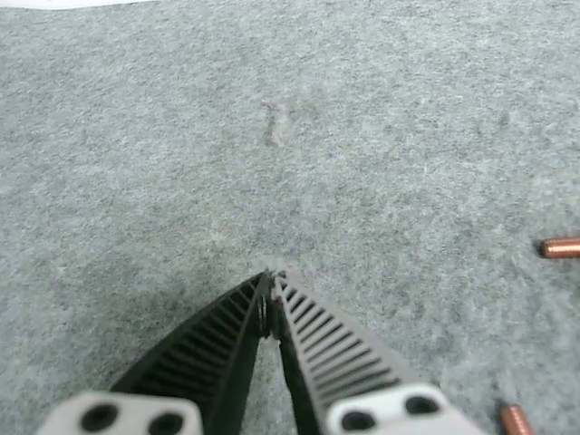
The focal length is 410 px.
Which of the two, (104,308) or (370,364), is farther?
(104,308)

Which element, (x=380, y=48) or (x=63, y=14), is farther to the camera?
(x=63, y=14)

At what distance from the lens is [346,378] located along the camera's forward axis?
3.36 inches

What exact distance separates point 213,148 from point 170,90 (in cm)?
8.6

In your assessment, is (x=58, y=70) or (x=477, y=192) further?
(x=58, y=70)

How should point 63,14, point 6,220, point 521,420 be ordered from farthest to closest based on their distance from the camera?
1. point 63,14
2. point 6,220
3. point 521,420

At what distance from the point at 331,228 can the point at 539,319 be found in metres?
0.104

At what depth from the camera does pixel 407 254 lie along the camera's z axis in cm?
20.6

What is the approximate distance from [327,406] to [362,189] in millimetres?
169

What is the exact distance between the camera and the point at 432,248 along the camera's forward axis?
20.6cm

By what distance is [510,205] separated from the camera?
0.703ft

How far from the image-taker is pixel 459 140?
0.812ft

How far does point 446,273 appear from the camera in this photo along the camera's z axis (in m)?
0.196

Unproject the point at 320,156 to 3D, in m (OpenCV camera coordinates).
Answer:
(0.019, -0.039, 0.257)

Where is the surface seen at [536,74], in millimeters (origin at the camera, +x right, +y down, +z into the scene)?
(164, -95, 273)

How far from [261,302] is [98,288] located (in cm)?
13.8

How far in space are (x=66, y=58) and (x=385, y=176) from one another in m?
0.330

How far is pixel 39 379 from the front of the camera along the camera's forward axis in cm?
19.7

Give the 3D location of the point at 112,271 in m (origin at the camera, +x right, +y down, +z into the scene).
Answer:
(-0.099, 0.030, 0.229)

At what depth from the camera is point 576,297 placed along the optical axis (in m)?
0.180

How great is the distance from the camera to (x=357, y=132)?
10.41 inches

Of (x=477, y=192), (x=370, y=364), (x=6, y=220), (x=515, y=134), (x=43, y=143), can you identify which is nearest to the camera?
(x=370, y=364)

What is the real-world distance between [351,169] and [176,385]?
0.184 m
